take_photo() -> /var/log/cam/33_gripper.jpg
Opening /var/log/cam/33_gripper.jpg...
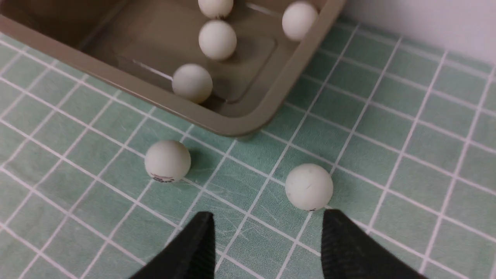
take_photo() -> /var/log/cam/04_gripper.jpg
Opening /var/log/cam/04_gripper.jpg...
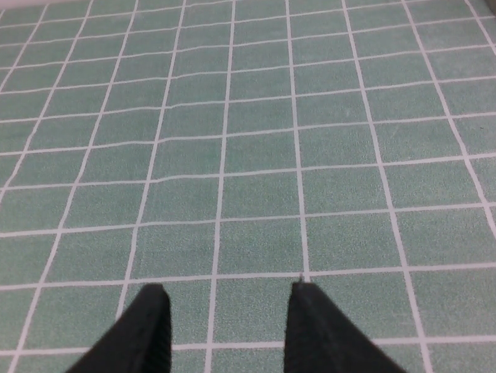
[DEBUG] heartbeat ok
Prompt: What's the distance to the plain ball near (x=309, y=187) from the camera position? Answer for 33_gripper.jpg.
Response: 0.257 metres.

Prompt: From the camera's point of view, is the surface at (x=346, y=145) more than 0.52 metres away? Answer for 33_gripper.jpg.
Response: No.

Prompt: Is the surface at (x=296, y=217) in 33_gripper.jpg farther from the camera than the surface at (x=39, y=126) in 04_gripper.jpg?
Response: No.

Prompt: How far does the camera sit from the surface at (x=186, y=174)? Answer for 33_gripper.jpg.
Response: 0.307 metres.

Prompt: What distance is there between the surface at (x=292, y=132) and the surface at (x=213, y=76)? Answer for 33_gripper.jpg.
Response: 0.097 metres.

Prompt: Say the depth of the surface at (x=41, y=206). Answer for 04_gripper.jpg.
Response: 0.347 metres.

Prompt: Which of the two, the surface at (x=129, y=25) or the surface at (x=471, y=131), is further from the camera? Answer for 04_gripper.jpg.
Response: The surface at (x=129, y=25).

